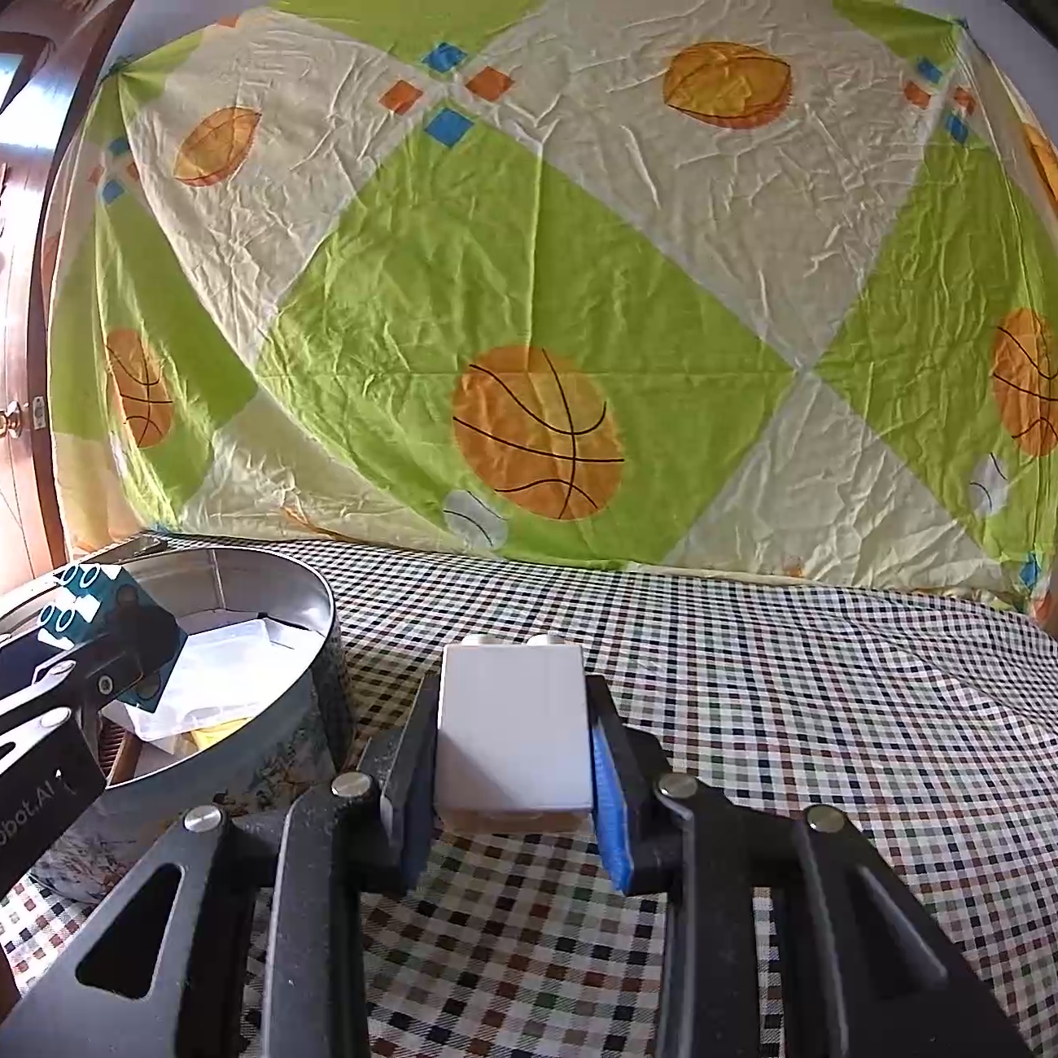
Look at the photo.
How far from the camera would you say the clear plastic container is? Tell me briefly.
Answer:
Close to 211 millimeters.
